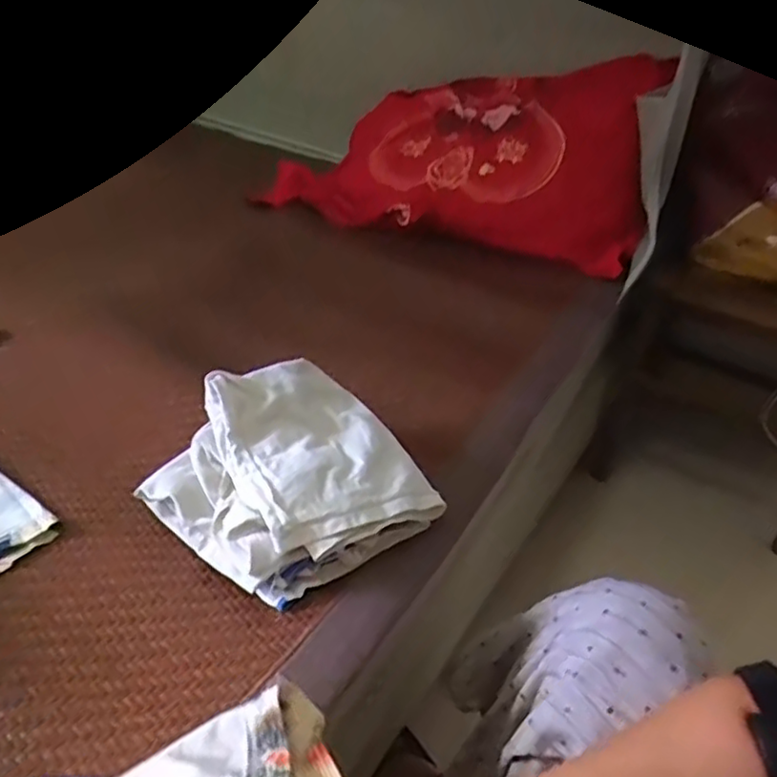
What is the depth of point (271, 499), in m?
0.490
